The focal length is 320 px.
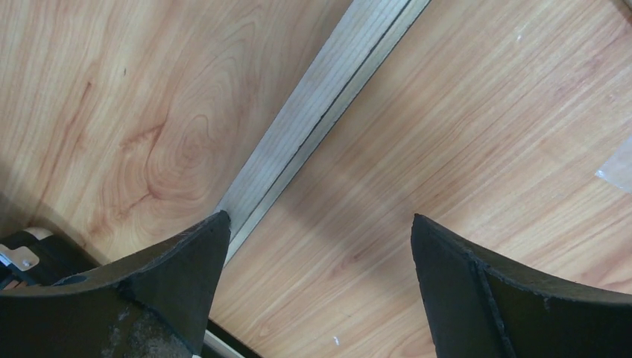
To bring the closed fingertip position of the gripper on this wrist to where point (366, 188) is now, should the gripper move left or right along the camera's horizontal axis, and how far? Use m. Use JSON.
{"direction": "right", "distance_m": 0.023}

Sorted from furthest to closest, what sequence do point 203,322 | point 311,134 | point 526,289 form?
1. point 311,134
2. point 203,322
3. point 526,289

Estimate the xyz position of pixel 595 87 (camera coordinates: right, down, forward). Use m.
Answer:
(0.102, -0.035, 0.118)

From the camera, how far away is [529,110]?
0.126 metres

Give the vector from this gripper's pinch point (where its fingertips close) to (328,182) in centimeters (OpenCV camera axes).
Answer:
(0.5, -1.7, 0.9)

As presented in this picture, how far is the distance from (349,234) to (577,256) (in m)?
0.104

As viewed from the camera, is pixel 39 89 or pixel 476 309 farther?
pixel 39 89

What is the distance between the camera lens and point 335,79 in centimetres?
13.9

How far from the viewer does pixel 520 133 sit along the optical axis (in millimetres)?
130

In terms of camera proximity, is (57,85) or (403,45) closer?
(403,45)

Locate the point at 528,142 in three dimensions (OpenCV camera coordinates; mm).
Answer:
(85, -16, 130)

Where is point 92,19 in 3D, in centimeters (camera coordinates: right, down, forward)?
(-11.1, -7.8, 15.4)

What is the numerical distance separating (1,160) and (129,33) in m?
0.138

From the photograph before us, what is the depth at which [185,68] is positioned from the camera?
15.2 centimetres

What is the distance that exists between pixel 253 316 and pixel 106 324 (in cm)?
15.4

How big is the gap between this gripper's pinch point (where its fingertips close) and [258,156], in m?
0.044

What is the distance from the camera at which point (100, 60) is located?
16.1cm

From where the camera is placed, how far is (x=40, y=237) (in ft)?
0.669

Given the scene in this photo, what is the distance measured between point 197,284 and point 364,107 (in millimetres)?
97

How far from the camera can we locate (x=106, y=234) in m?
0.208

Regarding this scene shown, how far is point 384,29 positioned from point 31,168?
0.747 feet

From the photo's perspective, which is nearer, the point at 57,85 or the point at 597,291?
the point at 597,291

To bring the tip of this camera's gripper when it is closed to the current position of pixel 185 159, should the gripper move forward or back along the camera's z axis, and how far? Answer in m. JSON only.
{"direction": "forward", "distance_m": 0.023}

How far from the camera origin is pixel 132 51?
155mm

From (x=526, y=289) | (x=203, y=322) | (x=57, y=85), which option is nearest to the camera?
(x=526, y=289)

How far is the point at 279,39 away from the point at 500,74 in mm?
90

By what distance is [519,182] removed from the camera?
5.40 inches
